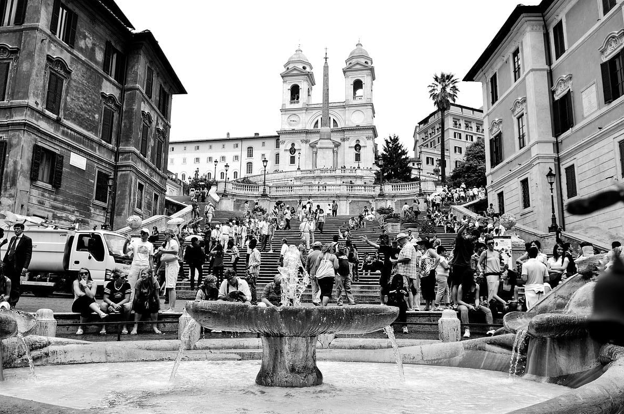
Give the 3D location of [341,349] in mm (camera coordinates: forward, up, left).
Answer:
(8361, -2353, -482)

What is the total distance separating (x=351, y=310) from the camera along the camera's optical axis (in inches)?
213

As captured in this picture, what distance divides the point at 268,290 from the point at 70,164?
18.5 m

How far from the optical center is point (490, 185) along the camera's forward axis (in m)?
33.9

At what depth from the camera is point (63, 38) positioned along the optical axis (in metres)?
25.5

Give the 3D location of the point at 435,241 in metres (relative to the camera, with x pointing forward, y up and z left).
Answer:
(20.40, -1.38, -4.96)

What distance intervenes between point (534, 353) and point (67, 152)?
24717 millimetres

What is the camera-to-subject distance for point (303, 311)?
5218 mm

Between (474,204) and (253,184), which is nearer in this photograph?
(474,204)

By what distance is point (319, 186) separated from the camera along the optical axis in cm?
5484

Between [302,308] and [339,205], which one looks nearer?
[302,308]

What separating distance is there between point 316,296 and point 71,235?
359 inches

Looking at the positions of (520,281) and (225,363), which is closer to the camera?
(225,363)

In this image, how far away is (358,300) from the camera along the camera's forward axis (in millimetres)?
16409

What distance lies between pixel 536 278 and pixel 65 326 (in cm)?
955

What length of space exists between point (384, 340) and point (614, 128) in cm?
1834

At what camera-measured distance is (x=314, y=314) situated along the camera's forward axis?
17.2 feet

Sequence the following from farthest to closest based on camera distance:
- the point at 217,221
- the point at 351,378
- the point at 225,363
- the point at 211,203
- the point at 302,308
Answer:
1. the point at 211,203
2. the point at 217,221
3. the point at 225,363
4. the point at 351,378
5. the point at 302,308

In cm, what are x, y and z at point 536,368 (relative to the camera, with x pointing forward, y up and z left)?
(582, -185, -256)

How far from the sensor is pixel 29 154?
887 inches

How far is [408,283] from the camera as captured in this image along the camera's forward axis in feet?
41.2

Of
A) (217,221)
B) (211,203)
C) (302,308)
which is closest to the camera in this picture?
(302,308)

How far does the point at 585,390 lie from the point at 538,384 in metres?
2.58
